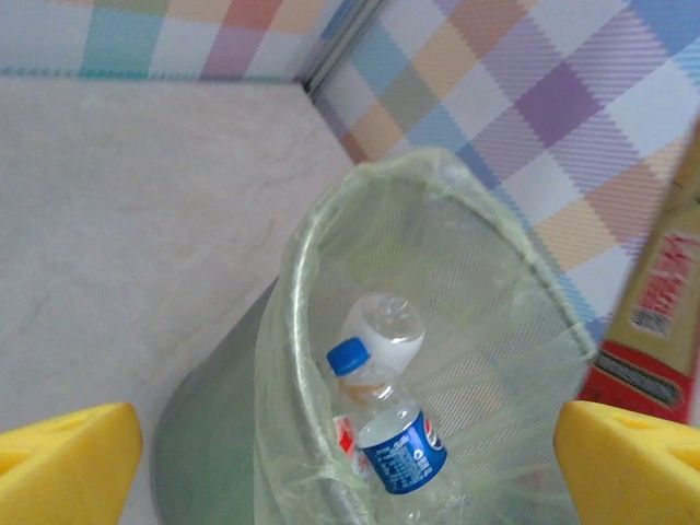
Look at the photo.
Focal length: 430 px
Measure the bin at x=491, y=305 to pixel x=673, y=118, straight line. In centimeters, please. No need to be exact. About 43 cm
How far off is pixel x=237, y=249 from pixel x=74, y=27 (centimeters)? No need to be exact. About 31 cm
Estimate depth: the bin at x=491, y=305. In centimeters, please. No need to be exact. About 35 cm
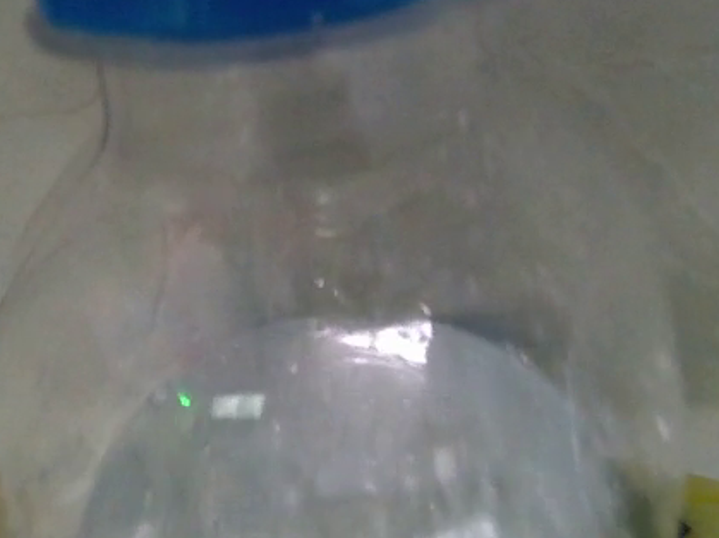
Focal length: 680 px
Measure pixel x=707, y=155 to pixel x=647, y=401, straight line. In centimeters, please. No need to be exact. About 4 cm
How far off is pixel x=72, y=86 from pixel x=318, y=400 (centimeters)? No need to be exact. About 5 cm
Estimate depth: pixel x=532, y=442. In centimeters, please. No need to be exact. About 8 cm
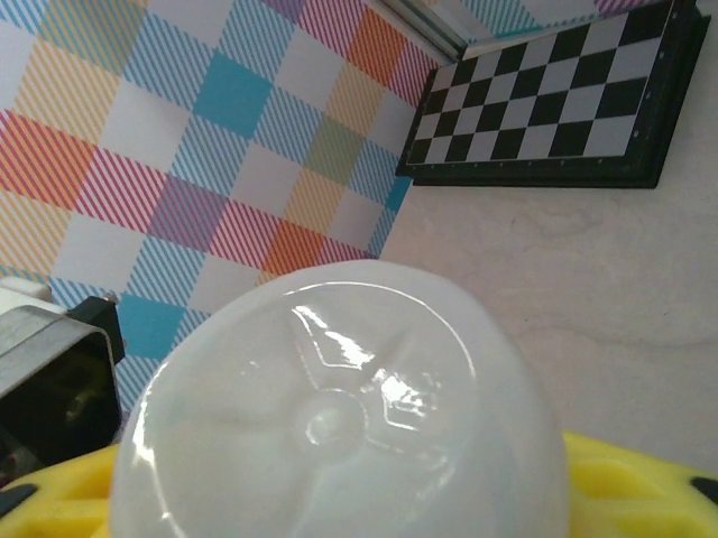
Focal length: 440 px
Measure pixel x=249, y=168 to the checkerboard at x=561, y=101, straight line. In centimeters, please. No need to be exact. About 41 cm
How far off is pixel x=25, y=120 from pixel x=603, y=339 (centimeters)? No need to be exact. About 66 cm
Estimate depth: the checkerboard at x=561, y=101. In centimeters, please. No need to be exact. About 49 cm
